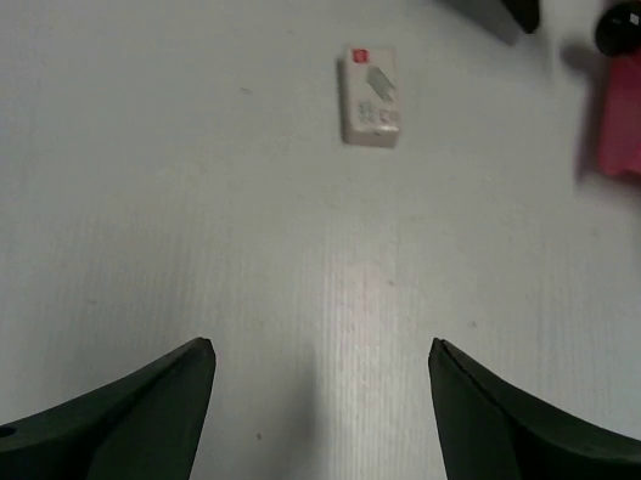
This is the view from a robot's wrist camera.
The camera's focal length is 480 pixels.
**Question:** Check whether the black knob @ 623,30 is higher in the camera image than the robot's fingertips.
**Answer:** Yes.

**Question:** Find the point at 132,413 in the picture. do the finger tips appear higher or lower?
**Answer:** Higher.

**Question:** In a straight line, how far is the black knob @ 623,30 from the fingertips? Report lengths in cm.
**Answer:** 27.4 cm.

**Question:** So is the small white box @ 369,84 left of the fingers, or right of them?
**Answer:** Right.

